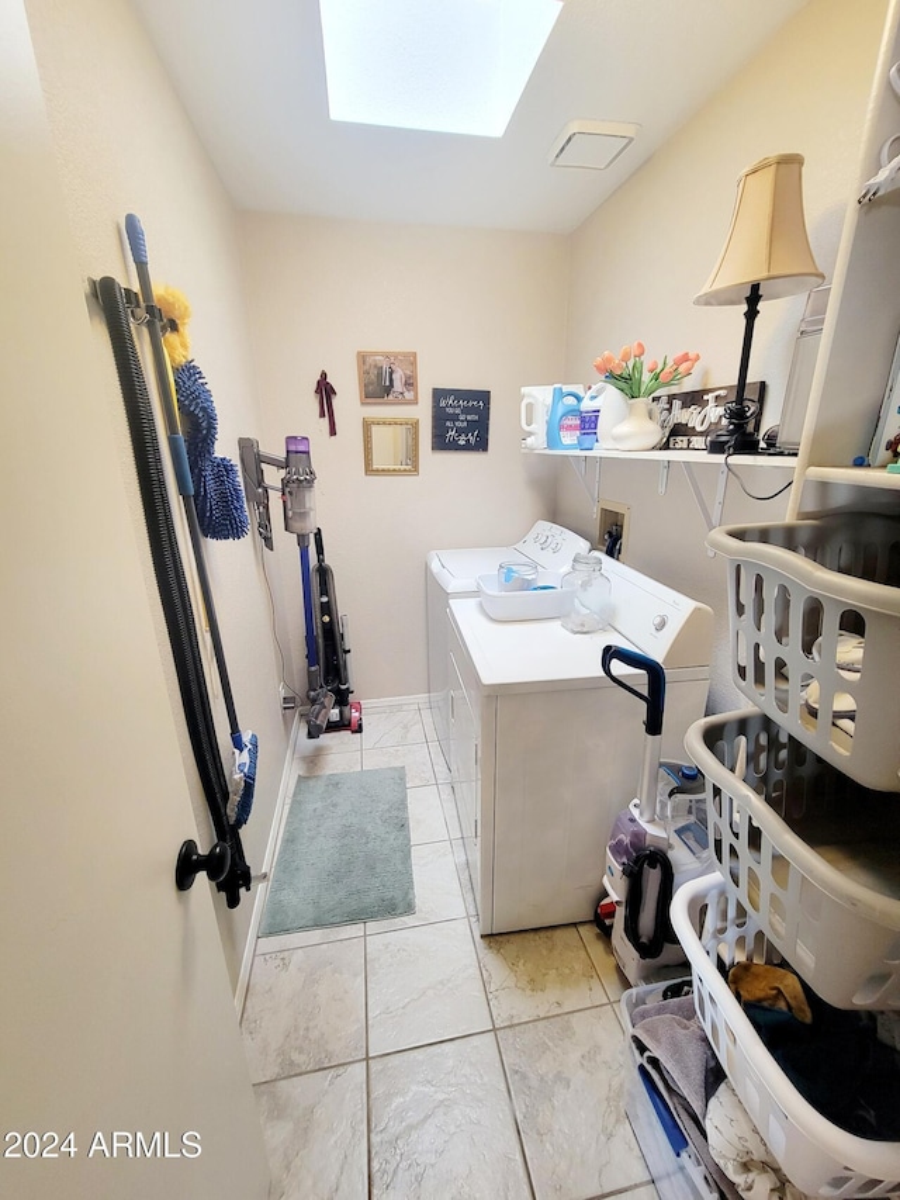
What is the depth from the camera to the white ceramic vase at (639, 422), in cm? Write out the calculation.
Edges: (636, 398), (636, 452)
True size across the line of sight: about 17.7 cm
Apparent size = 452 - 398 = 54 px
Focal length: about 470 px
Distance from the camera = focal length * true size / apparent size = 470 * 17.7 / 54 = 154.1 cm
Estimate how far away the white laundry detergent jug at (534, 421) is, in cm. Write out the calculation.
Edges: (537, 386), (530, 448)
True size across the line of sight: about 29.4 cm
Apparent size = sqrt((537 - 530)^2 + (448 - 386)^2) = 62 px
Distance from the camera = focal length * true size / apparent size = 470 * 29.4 / 62 = 222.9 cm
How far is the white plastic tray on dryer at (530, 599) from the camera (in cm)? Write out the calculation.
Edges: (478, 599), (571, 599)
True size across the line of sight: about 34.0 cm
Apparent size = 571 - 478 = 93 px
Distance from the camera = focal length * true size / apparent size = 470 * 34.0 / 93 = 171.8 cm
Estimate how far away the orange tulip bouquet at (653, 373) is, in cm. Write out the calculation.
Edges: (608, 384), (697, 353)
True size across the line of sight: about 31.5 cm
Apparent size = sqrt((697 - 608)^2 + (384 - 353)^2) = 94 px
Distance from the camera = focal length * true size / apparent size = 470 * 31.5 / 94 = 157.5 cm
